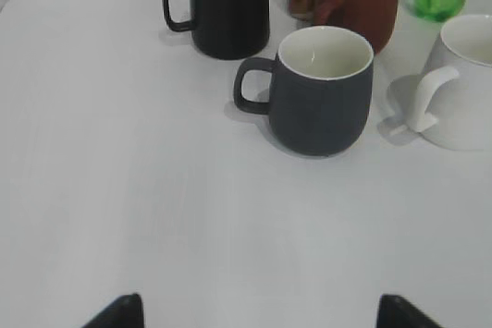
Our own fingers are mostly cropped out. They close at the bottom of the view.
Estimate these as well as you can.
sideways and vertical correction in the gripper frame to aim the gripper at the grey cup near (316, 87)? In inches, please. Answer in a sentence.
In the tool frame, pointing the fingers straight at the grey cup near (316, 87) calls for a shift of 1.9 in to the right and 1.3 in up.
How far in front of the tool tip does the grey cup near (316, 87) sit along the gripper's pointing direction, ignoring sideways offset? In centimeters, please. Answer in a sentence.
Moving straight along its axis, the tool tip reaches the level of the grey cup near (316, 87) after 25.5 cm.
